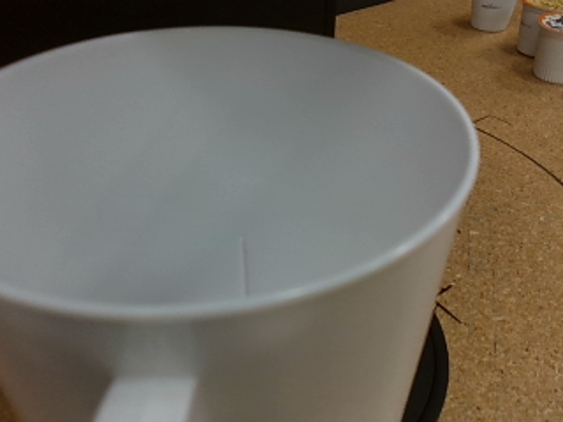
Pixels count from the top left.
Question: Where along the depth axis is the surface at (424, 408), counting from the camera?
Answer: about 179 mm

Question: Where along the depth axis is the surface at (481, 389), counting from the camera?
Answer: about 218 mm

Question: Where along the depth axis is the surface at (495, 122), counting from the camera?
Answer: about 388 mm

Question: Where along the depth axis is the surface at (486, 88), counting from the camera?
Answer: about 430 mm

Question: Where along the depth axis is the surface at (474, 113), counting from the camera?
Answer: about 399 mm

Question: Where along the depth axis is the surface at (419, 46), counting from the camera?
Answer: about 498 mm

